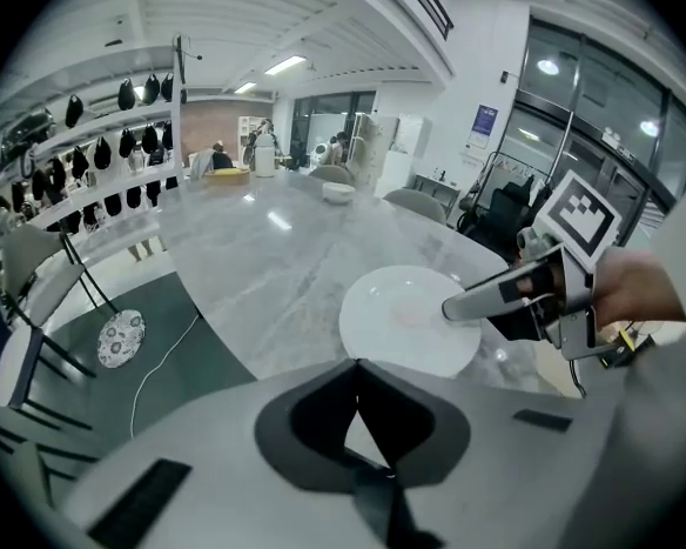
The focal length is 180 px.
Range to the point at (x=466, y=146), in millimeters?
Maybe 2031 mm.
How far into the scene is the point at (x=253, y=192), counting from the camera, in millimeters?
About 523 mm from the camera.
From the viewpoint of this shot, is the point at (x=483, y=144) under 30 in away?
no
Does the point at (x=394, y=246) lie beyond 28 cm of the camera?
yes
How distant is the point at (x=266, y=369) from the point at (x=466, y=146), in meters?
Looks like 3.453 m.
